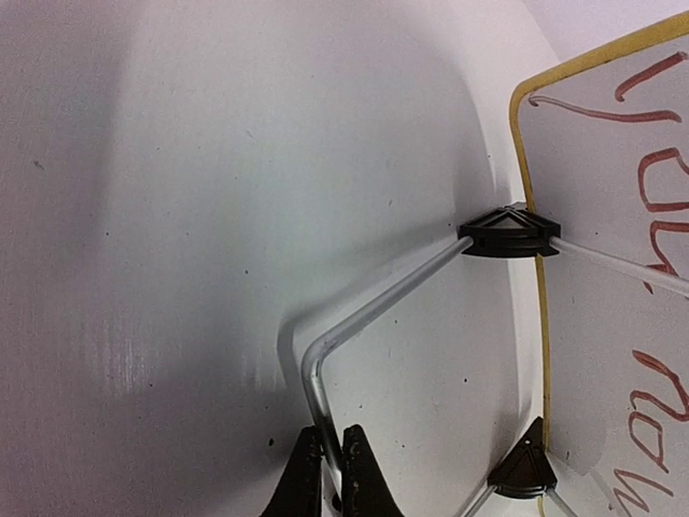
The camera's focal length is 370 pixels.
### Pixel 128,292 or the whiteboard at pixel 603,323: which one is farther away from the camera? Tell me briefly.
The whiteboard at pixel 603,323 is more distant.

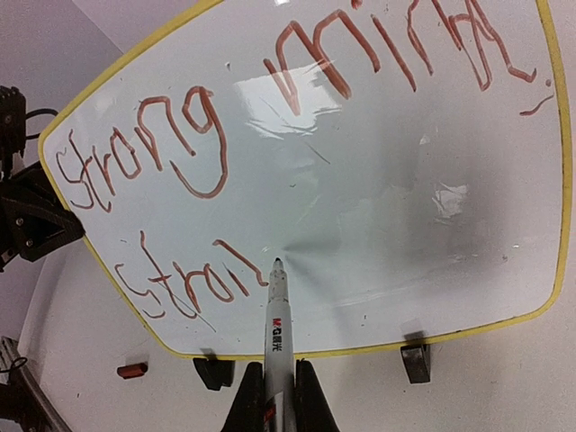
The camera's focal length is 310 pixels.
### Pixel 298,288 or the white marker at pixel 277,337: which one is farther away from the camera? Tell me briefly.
Pixel 298,288 is more distant.

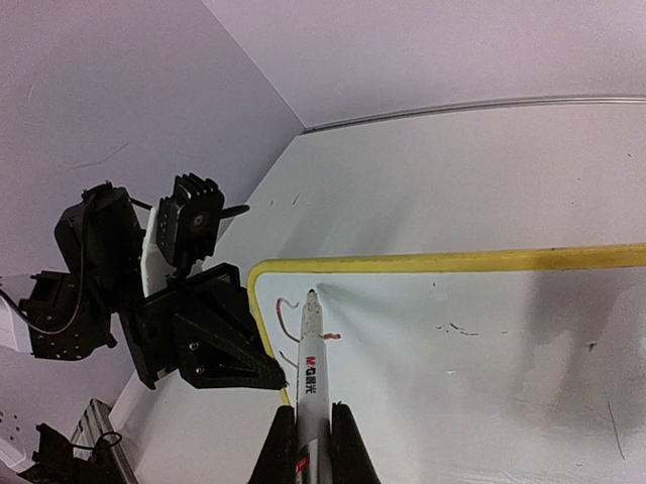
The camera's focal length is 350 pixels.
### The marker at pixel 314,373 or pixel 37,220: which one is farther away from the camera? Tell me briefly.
Pixel 37,220 is more distant.

